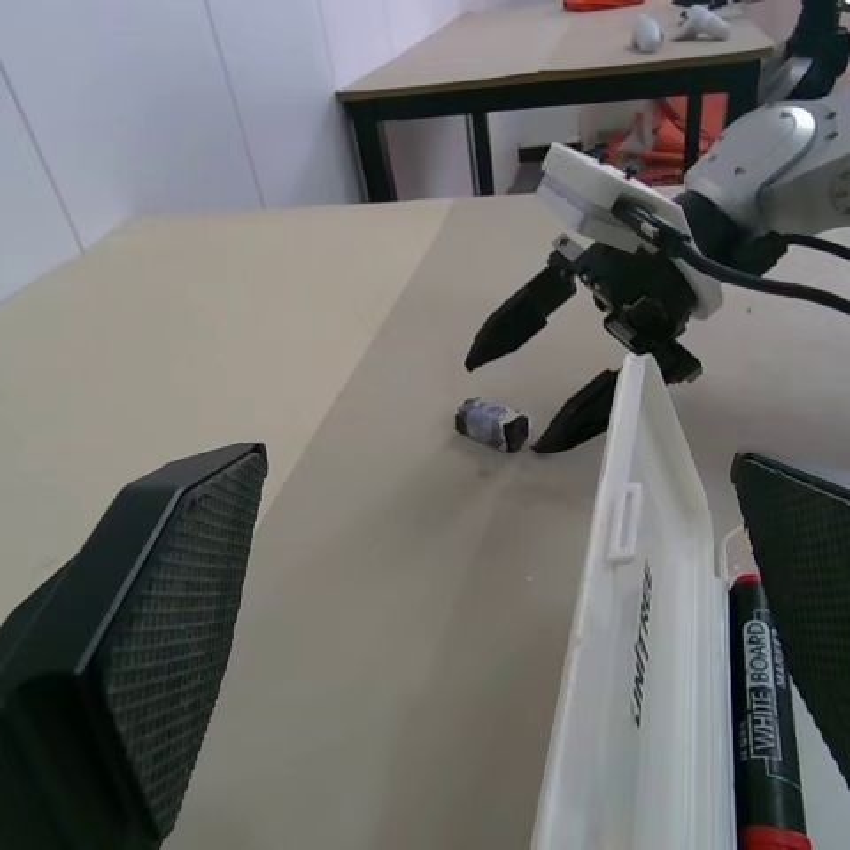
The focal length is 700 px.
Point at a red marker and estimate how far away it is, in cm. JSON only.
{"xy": [762, 709], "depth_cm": 21.0}
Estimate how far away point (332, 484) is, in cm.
35.7
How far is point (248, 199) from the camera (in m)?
1.02
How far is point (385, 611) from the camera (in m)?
0.28
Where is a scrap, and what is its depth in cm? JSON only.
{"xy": [493, 425], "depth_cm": 35.4}
